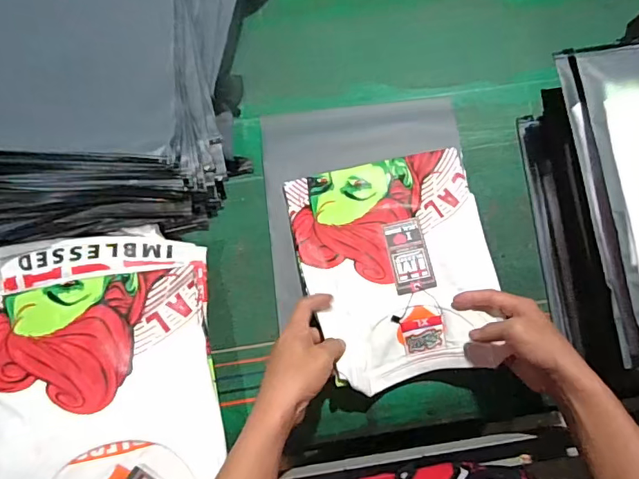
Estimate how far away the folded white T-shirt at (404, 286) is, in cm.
58.6
